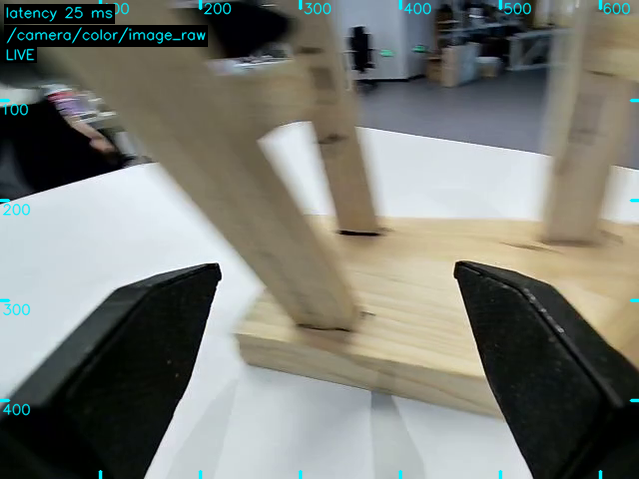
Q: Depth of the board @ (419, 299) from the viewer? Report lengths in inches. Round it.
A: 7 inches
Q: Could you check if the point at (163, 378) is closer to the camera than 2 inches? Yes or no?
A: no
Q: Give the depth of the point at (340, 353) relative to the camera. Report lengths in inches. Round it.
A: 6 inches
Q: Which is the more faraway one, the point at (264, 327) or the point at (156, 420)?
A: the point at (264, 327)
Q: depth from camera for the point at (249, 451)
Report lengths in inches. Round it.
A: 6 inches
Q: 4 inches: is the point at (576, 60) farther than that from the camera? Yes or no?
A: yes
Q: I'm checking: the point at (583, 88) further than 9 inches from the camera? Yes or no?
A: no
